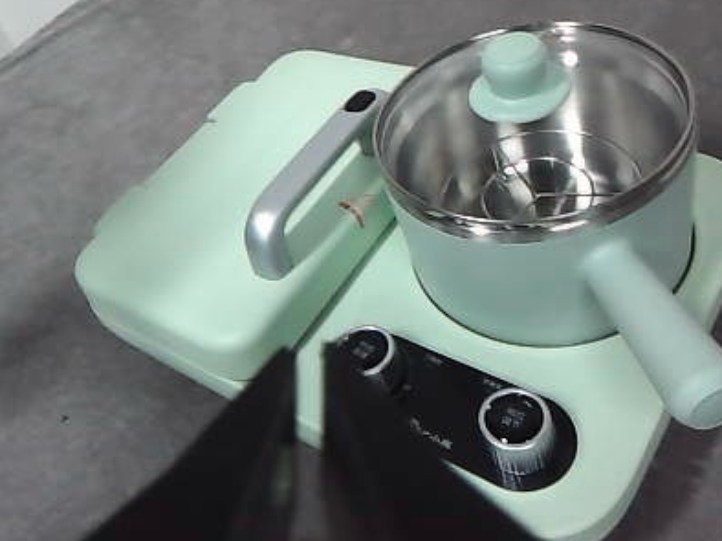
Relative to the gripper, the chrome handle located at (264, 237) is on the left.
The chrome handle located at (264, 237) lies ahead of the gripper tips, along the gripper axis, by 30.9 cm.
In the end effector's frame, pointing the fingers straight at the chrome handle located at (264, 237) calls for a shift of 2.3 cm to the left and 12.5 cm down.
